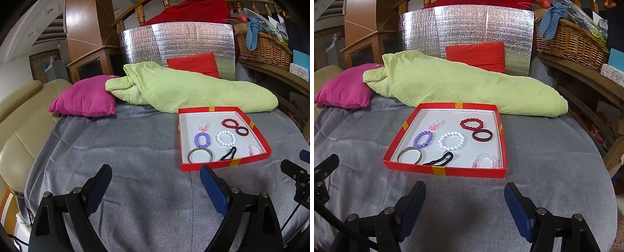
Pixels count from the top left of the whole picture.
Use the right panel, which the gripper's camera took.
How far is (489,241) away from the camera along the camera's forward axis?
0.511ft

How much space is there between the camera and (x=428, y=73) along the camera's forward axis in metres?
0.464

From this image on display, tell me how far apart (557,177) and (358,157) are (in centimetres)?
52.3

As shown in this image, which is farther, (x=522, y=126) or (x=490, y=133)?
(x=522, y=126)

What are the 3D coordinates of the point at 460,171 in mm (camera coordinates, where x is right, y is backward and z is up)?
(-15, -249, -84)

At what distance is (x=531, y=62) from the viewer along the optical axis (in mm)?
916

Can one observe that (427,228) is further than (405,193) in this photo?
No

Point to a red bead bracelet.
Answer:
(471, 124)

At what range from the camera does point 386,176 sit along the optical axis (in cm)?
25.0

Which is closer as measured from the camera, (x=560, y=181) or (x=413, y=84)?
(x=560, y=181)

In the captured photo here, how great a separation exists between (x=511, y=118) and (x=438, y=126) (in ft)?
0.783

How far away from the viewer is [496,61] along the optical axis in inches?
33.50

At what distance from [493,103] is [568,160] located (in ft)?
0.969

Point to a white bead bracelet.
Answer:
[451,141]

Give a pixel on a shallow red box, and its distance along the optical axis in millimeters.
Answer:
(443, 170), 249 millimeters

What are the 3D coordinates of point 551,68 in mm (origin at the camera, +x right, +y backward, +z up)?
(646, -886, 474)

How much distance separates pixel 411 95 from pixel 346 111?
1.342 feet

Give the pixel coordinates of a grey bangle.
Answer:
(409, 158)

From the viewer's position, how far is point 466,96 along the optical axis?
1.556 ft

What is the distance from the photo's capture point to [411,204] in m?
0.073

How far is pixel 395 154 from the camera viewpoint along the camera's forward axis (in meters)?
0.302

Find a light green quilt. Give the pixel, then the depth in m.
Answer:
(462, 86), 0.469 m

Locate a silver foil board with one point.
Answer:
(466,25)
